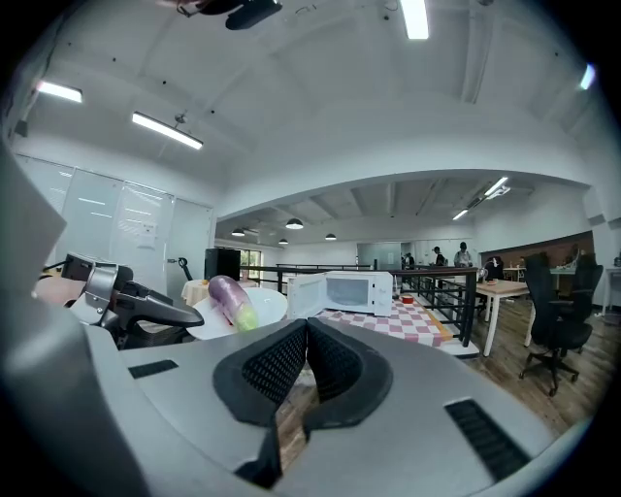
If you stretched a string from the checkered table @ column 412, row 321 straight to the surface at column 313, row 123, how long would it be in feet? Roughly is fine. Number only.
10
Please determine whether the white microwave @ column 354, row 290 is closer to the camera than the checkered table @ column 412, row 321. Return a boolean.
False
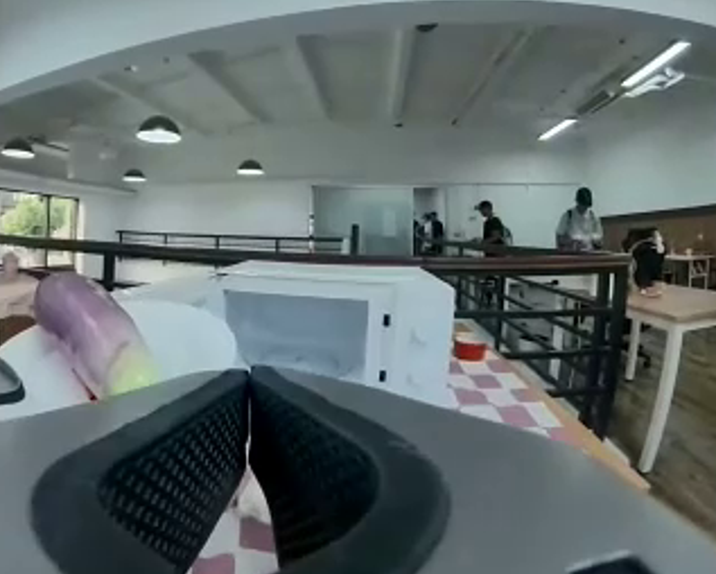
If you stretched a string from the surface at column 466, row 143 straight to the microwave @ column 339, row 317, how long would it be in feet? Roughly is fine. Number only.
19
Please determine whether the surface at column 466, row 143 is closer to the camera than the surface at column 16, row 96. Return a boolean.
False
